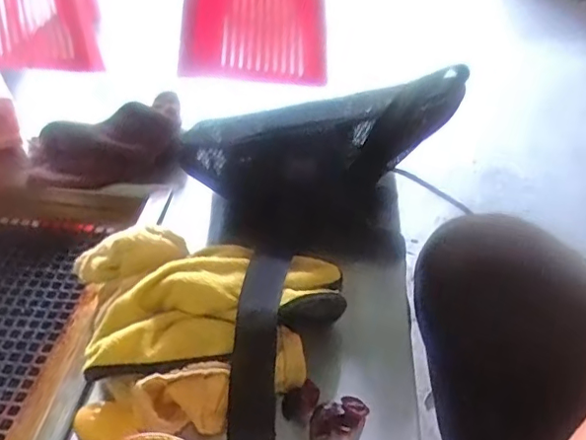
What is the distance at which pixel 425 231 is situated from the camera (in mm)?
1377

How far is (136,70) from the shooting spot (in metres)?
1.278

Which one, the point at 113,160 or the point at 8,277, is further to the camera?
the point at 113,160

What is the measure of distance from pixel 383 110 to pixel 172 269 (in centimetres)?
29.4

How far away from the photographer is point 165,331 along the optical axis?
1.284 feet

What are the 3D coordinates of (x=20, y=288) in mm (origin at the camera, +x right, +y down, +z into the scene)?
(-243, 61, 491)

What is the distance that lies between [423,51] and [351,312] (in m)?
0.256

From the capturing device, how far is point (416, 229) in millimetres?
1382

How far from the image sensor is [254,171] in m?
0.587

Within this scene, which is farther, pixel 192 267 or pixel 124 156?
pixel 124 156

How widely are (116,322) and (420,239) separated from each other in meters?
1.088

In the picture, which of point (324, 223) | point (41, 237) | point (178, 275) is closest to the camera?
point (178, 275)

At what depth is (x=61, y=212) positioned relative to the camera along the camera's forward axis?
0.564m

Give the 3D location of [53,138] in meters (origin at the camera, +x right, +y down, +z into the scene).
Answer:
(-0.257, -0.087, 0.592)

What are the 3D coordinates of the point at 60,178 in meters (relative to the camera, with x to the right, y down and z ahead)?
(-0.235, -0.042, 0.558)

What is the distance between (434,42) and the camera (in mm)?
490

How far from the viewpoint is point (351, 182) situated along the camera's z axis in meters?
0.593

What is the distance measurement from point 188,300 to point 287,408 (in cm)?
10.6

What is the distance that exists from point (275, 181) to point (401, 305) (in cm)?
19.3

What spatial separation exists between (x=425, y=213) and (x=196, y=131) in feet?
2.796

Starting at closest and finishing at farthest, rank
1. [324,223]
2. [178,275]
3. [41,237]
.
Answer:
[178,275]
[41,237]
[324,223]

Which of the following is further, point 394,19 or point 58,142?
point 58,142

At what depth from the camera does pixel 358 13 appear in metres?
0.546
